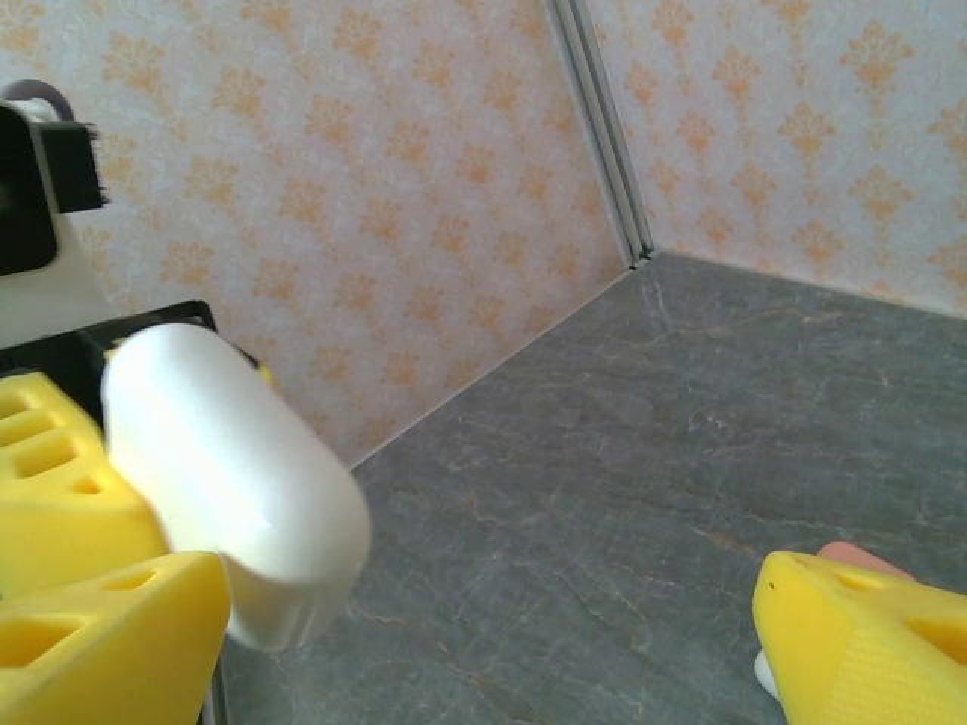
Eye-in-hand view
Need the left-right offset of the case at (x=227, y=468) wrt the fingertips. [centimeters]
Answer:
4.1 cm to the left, more or less.
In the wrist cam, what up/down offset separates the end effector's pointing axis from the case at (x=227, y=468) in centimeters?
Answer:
1.7 cm up in the wrist view.
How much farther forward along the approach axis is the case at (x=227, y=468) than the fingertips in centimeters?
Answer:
Estimated 0.6 cm.
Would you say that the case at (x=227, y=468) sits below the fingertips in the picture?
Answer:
No.
